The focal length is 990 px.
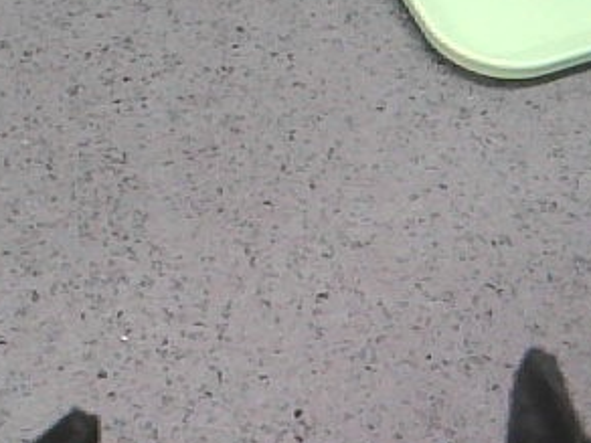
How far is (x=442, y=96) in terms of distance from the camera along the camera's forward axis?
1.208ft

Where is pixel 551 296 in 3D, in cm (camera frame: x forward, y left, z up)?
(32.0, -8.3, -2.4)

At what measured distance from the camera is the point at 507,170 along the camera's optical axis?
34.9 cm

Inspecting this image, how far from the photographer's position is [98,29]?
383 millimetres

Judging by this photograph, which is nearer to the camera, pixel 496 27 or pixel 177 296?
pixel 177 296

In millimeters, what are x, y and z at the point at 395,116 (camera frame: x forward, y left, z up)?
(362, -37, 38)

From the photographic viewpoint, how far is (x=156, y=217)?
0.334m

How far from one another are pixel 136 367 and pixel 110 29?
144 millimetres

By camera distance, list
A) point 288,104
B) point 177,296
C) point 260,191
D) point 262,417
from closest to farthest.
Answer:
point 262,417
point 177,296
point 260,191
point 288,104

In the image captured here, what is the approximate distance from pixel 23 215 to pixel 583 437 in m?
0.262

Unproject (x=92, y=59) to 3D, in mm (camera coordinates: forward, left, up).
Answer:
(374, 75, 60)

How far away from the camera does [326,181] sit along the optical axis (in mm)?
345

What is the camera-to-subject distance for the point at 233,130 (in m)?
0.356

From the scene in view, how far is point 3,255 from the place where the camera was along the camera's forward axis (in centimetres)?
32.4

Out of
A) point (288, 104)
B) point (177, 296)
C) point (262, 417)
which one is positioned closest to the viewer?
point (262, 417)

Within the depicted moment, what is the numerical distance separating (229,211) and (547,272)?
0.354ft

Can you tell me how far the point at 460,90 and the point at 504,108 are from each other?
0.018 metres

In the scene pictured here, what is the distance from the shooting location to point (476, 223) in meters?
0.336

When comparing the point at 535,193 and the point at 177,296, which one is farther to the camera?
the point at 535,193

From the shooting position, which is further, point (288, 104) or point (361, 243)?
point (288, 104)

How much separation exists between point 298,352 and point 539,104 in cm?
13.7

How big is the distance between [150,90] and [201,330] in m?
0.102

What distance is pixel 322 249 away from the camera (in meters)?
0.328
